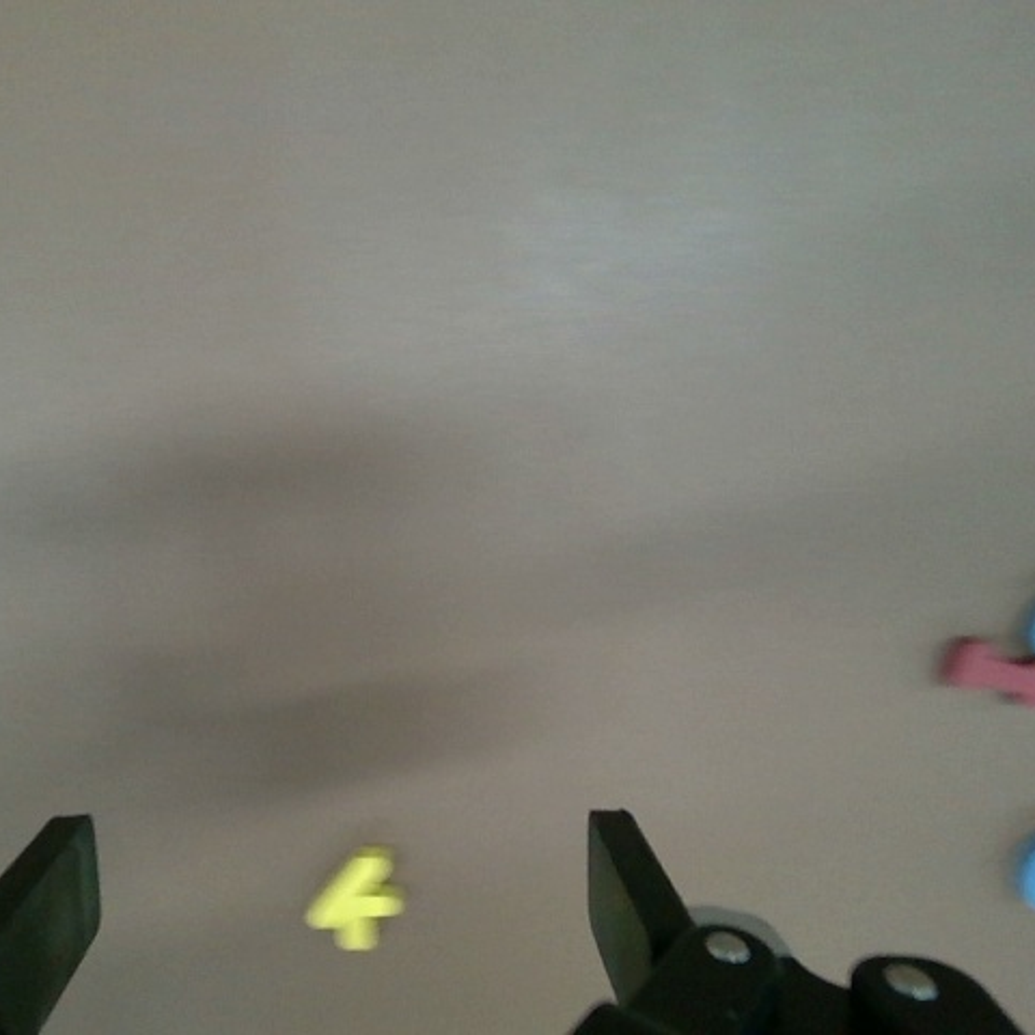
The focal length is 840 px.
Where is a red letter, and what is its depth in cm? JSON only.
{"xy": [1001, 671], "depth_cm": 27.1}
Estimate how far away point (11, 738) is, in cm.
28.8
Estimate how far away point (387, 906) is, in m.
0.291
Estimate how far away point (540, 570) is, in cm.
27.3
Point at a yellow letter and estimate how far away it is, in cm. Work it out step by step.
Position in the image: (356, 900)
Opposite edges: (335, 876), (388, 918)
Size in the image = √((388 - 335)² + (918 - 876)²) = 68 px
Real size ≈ 2.4 cm
Distance from the camera = focal length × real size / size in the image = 840 × 2.4 / 68 = 29.6 cm
